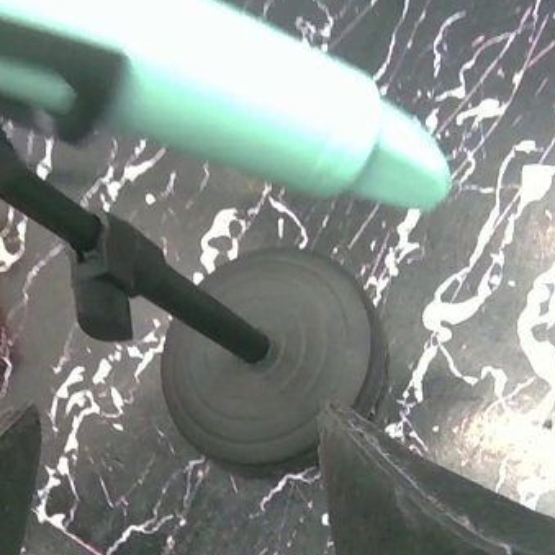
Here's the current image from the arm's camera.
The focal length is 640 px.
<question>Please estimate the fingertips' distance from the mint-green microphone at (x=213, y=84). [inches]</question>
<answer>2.9 in</answer>
